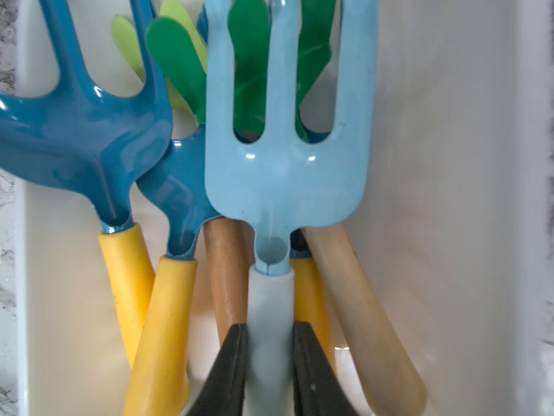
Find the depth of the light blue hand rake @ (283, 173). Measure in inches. 3
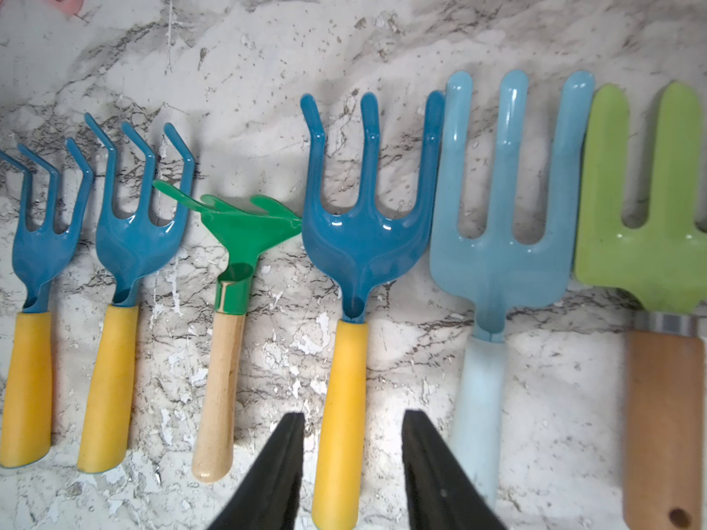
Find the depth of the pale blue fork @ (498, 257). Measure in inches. 6
